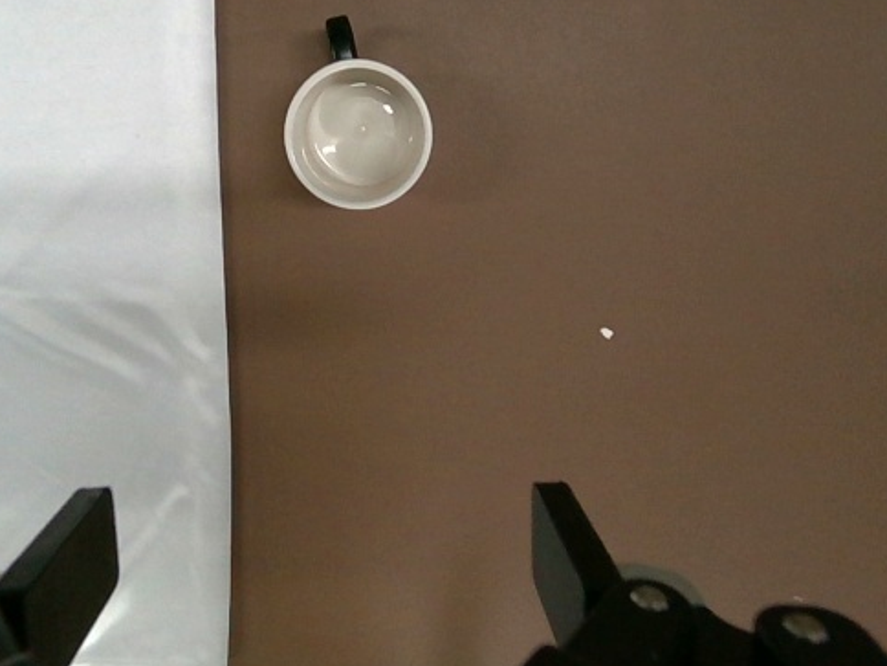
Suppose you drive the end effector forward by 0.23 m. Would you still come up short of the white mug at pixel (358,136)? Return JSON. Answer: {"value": true}
